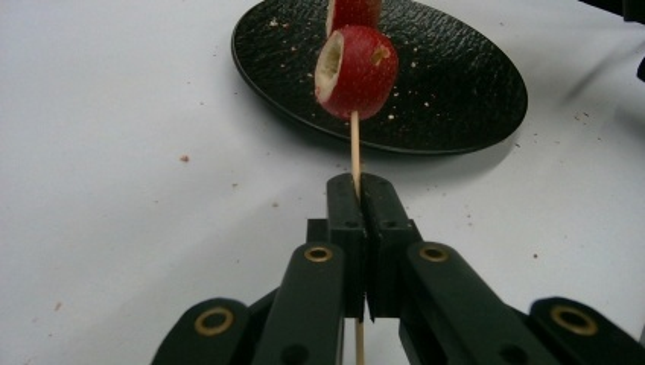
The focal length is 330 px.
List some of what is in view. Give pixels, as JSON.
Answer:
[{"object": "skewer", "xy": [355, 149]}]

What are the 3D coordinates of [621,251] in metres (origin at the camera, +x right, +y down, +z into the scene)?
(0.161, 0.037, 0.176)

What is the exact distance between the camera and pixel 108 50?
0.229 meters

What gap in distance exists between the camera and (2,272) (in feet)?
0.421

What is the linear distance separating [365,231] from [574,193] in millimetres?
183

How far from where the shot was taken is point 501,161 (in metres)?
0.211

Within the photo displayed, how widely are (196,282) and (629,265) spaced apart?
0.215m

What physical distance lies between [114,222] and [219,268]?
5.4 cm

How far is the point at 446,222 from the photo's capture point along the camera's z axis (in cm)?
17.3

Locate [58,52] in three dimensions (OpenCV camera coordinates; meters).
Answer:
(-0.178, -0.088, 0.220)

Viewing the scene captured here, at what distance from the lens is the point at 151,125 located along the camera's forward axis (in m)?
0.189

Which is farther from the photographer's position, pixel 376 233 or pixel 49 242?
pixel 49 242

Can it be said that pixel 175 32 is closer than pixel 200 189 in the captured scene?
No

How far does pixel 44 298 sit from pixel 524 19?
0.479m

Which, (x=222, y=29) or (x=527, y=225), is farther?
(x=222, y=29)

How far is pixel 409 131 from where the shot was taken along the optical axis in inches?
7.65

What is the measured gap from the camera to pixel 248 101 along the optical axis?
0.214 meters

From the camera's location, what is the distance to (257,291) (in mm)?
137
